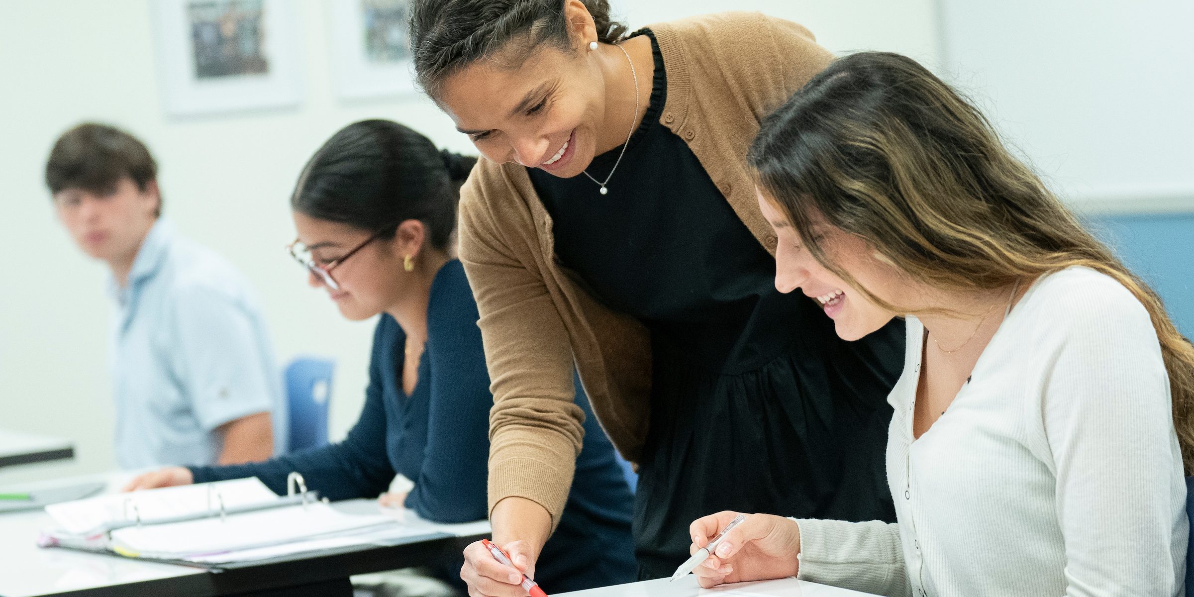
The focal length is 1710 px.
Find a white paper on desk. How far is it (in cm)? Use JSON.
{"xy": [240, 532], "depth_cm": 199.7}
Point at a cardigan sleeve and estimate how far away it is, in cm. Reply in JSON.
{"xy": [521, 356], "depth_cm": 182.3}
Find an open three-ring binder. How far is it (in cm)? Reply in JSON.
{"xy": [225, 523], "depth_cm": 206.2}
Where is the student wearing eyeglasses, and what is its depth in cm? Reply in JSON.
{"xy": [422, 357], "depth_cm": 215.7}
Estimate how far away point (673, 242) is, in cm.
176.6
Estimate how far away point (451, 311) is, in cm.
206.5
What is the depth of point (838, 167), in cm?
147.4
